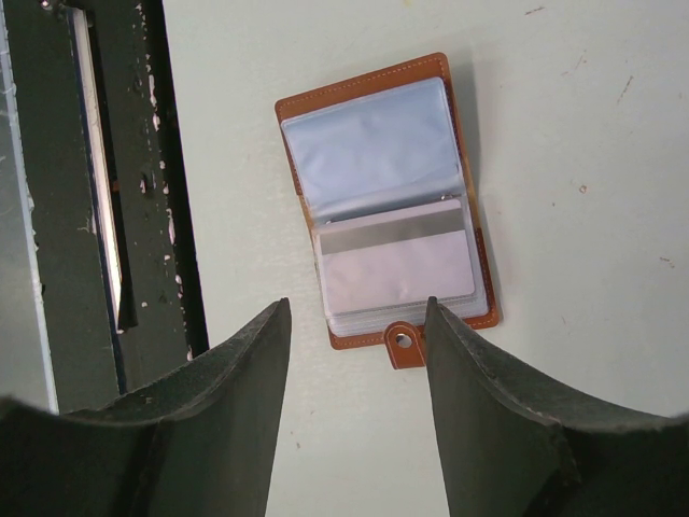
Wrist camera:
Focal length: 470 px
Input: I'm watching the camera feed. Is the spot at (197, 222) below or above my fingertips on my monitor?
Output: above
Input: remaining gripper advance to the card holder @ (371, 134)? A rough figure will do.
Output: roughly 14 centimetres
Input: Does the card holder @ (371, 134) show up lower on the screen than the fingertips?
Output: no
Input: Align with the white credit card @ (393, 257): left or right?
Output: right
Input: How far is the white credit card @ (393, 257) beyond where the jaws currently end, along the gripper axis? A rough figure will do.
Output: roughly 9 centimetres
